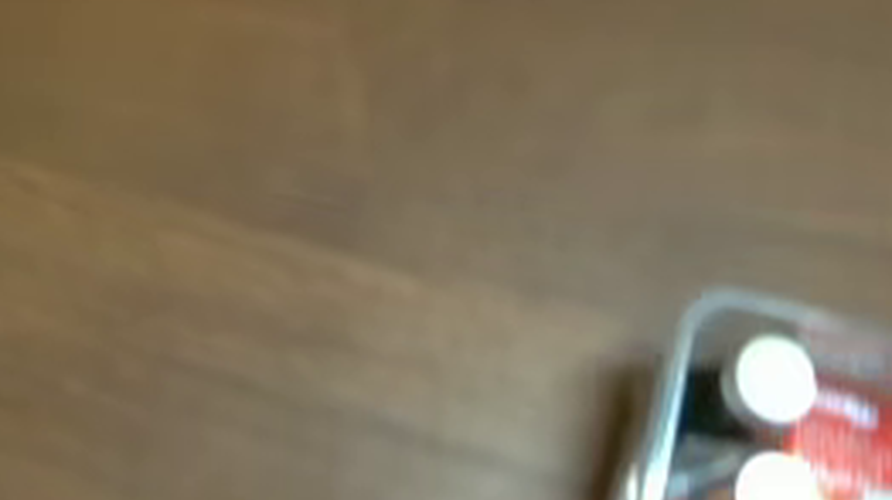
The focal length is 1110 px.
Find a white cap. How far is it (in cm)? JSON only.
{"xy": [771, 386], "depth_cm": 40.6}
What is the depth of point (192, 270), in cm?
53.4
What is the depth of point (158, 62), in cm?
57.4
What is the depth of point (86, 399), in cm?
51.0
